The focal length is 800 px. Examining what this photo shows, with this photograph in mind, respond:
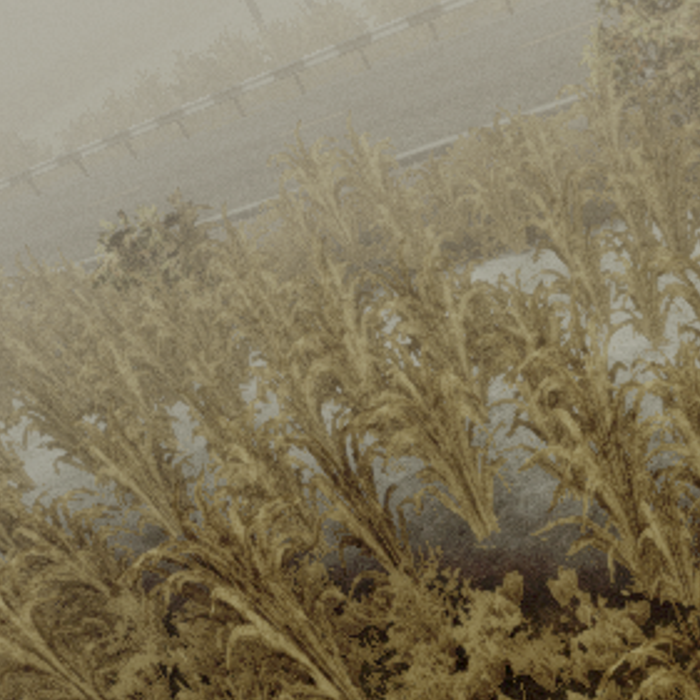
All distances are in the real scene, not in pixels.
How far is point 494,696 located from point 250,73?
22321 mm

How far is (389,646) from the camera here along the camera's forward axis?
5525 millimetres

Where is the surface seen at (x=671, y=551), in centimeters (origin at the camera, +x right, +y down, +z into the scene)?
(214, 134, 495)

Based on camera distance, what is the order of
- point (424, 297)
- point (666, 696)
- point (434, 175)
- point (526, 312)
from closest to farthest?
point (666, 696)
point (526, 312)
point (424, 297)
point (434, 175)

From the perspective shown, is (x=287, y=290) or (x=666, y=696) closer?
(x=666, y=696)

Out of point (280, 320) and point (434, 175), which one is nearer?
point (280, 320)

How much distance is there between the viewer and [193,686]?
6497mm

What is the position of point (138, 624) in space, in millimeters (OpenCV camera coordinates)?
(-1803, 2411, 7022)

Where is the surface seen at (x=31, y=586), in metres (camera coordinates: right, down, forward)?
(-2.50, 1.93, 6.61)

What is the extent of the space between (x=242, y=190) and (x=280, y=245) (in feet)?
14.5

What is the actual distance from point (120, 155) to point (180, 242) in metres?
16.6

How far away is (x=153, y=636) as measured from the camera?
711 centimetres

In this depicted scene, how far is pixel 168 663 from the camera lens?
271 inches

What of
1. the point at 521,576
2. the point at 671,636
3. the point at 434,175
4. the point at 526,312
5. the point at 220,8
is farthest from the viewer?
the point at 220,8

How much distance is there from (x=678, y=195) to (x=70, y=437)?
759 cm

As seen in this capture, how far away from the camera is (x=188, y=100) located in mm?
26249

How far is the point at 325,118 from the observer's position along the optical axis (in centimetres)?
1886

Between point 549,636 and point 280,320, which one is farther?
point 280,320

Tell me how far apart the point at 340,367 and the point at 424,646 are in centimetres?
288

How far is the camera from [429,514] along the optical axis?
728cm

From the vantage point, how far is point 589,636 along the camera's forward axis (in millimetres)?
5105

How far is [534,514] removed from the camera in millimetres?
6661
